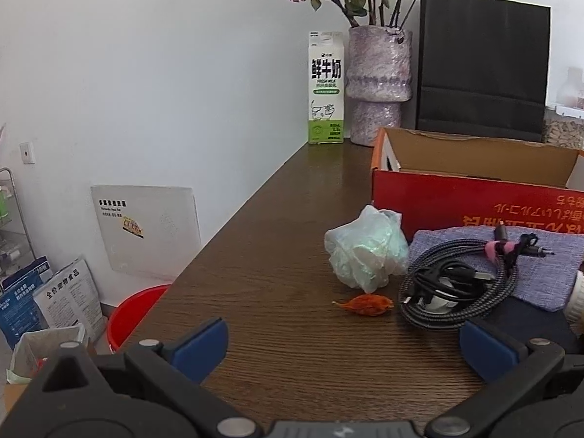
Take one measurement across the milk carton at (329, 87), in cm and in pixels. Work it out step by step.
Real size ≈ 7.0 cm
Endpoints: (308, 87), (344, 87)
Size in pixels = 344 - 308 = 36 px
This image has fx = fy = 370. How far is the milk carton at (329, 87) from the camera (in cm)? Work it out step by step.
Distance from the camera = focal length × real size / size in pixels = 370 × 7.0 / 36 = 71.9 cm
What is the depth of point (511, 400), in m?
0.067
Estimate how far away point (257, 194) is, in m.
0.474
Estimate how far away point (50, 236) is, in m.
1.135
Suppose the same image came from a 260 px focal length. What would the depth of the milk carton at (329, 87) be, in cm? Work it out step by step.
Distance from the camera = focal length × real size / size in pixels = 260 × 7.0 / 36 = 50.6 cm
